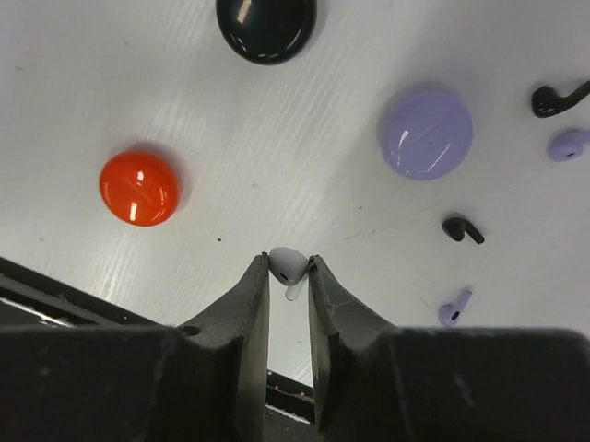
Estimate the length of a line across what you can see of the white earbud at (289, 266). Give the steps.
Real span ≈ 1.6 cm
Endpoints: (272, 249), (301, 278)
Span in pixels = √((301 - 272)² + (278 - 249)²) = 41 px
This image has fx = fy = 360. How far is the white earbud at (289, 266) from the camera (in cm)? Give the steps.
Depth = focal length · real span / span in pixels = 360 · 1.6 / 41 = 14.0 cm
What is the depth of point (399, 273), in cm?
25.7
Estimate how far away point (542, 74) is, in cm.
19.1
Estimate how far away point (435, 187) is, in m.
0.225
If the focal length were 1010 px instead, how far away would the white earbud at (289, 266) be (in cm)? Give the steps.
Depth = focal length · real span / span in pixels = 1010 · 1.6 / 41 = 39.4 cm
